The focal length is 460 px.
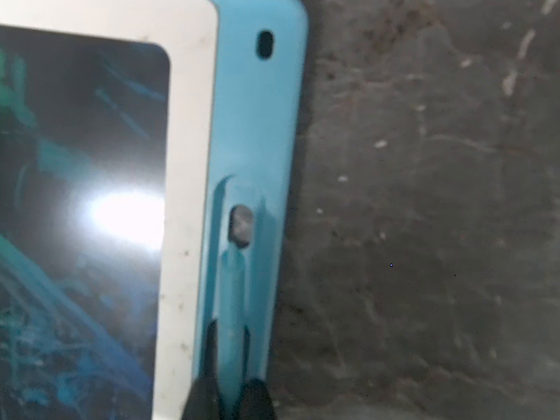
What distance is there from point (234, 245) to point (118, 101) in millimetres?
36

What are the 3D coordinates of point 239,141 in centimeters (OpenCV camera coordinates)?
(-0.8, -1.3, 8.7)

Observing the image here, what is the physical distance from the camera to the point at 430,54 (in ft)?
0.267

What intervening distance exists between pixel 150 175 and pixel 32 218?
0.100 ft

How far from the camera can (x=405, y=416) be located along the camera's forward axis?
0.108 metres

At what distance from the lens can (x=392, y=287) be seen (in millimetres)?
98

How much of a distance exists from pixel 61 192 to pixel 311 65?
58 millimetres

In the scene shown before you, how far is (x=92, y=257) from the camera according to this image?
3.99 inches

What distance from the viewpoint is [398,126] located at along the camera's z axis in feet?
0.284

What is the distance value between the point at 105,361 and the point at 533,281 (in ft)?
0.301

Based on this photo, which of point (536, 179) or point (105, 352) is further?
point (105, 352)

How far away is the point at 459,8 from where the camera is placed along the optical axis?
7.8 cm

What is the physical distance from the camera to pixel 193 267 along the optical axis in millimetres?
99

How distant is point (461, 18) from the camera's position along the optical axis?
0.079 meters

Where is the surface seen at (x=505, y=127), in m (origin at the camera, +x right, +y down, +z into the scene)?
(0.040, -0.014, 0.084)

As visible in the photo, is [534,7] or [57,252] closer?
[534,7]

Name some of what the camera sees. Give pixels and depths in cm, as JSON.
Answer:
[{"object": "blue writing tablet", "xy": [277, 122], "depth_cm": 8.5}, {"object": "groove", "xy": [247, 196], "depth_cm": 9.2}, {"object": "blue stylus", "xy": [234, 294], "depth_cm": 9.4}]
